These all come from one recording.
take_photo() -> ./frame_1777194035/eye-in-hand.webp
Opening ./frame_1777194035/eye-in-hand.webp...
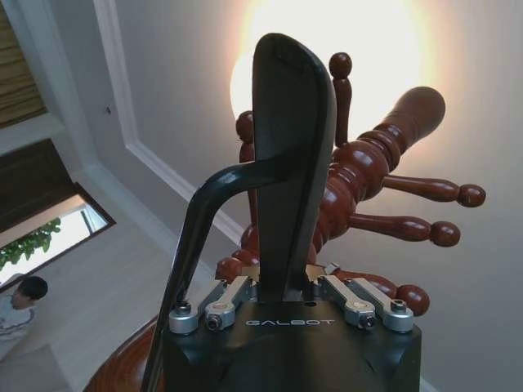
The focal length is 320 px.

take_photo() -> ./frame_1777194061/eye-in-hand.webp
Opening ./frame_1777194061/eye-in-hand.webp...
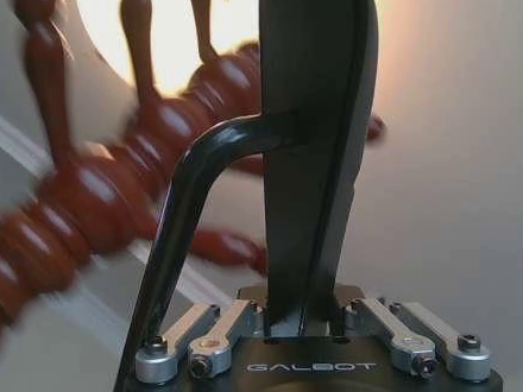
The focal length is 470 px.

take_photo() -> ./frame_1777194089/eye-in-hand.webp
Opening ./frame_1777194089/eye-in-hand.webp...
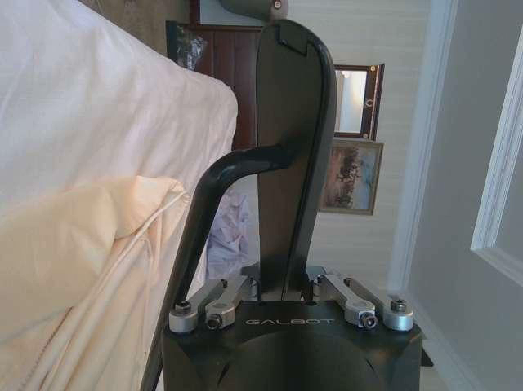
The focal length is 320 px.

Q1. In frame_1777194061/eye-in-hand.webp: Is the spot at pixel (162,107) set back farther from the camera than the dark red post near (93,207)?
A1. yes

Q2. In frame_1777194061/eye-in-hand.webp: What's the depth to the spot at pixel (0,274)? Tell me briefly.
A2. Roughly 0.29 m from the viewpoint.

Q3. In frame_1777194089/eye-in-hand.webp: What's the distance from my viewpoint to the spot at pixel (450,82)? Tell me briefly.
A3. Around 3.03 m.

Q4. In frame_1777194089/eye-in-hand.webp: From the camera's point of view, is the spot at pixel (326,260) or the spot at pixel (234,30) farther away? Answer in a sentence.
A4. The farther one is the spot at pixel (326,260).

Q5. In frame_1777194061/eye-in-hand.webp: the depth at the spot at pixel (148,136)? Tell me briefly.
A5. Roughly 0.36 m.

